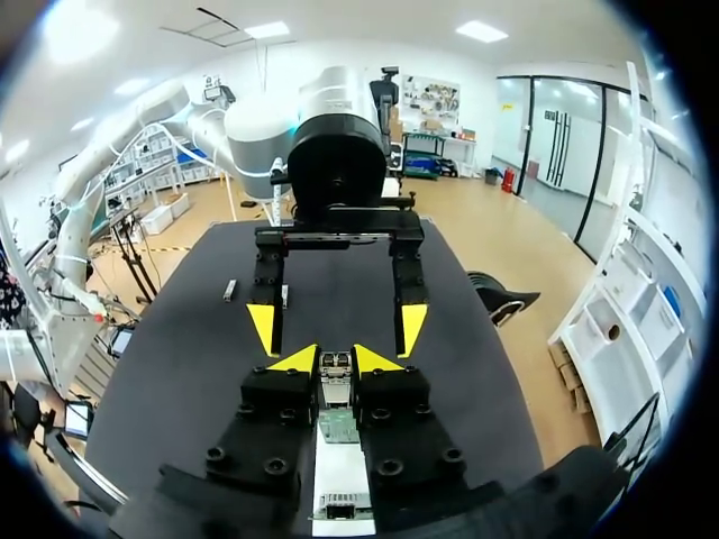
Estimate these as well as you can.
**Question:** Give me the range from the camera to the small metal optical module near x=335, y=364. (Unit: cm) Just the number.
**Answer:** 10.0

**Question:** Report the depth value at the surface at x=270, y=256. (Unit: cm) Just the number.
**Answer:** 18.1

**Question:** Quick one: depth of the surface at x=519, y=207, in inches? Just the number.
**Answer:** 109.2

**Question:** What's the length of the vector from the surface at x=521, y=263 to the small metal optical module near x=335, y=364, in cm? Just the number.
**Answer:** 225.6

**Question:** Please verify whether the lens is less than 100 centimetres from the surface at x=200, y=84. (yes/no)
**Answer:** No.

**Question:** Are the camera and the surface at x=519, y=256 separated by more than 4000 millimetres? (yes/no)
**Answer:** No.

